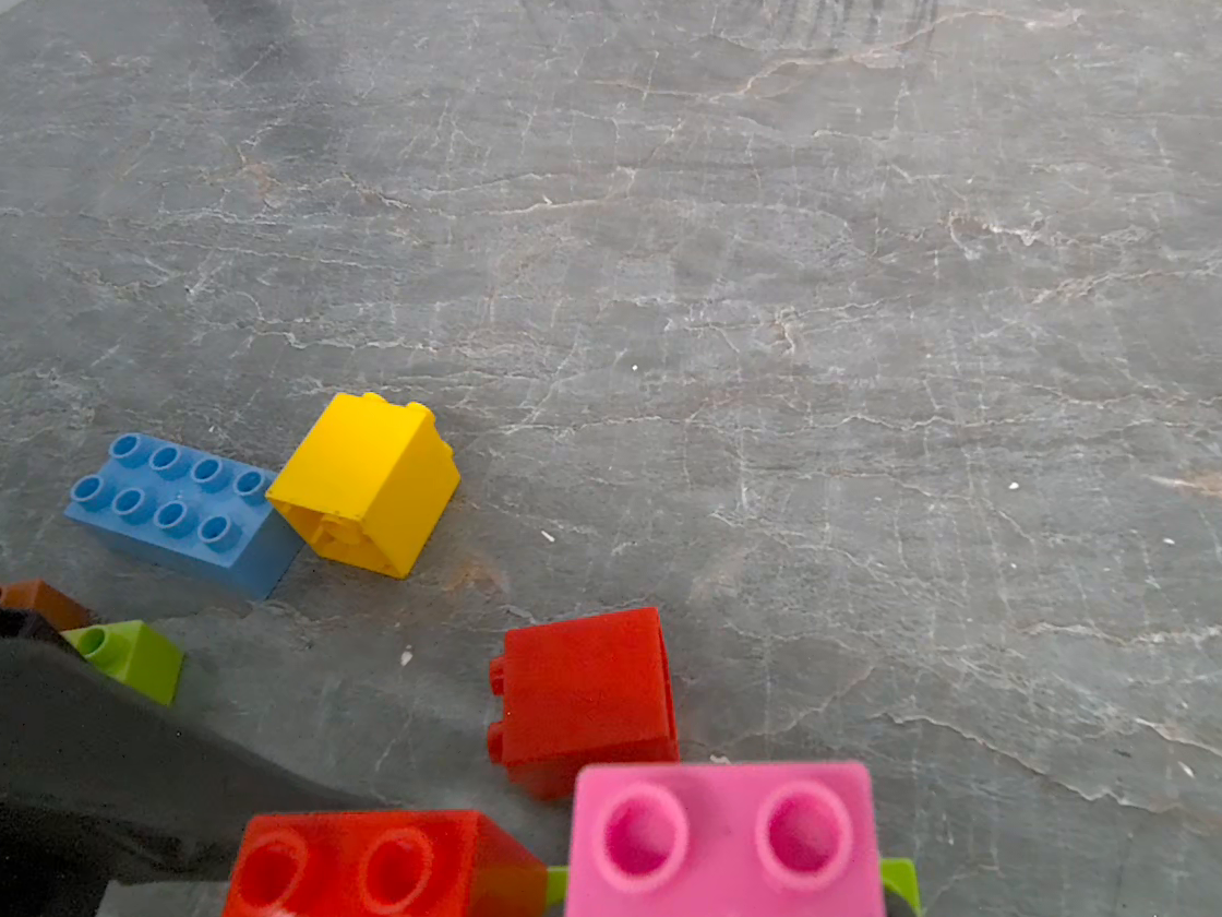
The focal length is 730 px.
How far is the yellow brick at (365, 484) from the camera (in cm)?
21.2
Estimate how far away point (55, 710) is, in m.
0.106
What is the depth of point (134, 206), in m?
0.338
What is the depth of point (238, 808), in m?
0.114
